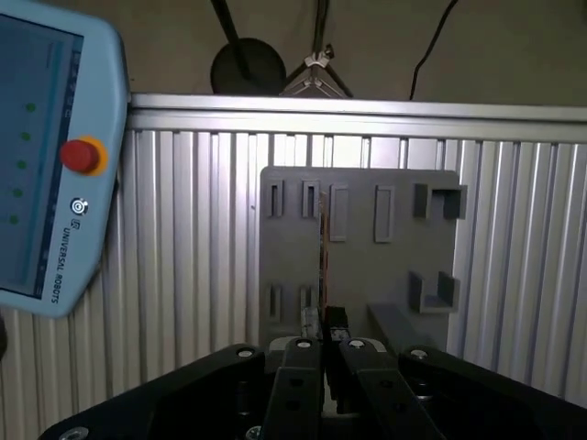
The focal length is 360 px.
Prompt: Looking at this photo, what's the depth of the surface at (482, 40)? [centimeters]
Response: Roughly 109.9 cm.

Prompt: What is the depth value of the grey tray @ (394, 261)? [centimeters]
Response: 38.5 cm.

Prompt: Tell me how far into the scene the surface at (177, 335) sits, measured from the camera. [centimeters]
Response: Looks like 40.3 cm.

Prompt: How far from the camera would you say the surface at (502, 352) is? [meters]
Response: 0.404 m or so.

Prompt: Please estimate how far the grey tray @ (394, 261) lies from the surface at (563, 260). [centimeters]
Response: approx 18.7 cm

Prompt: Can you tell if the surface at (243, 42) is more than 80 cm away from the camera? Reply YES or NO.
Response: YES

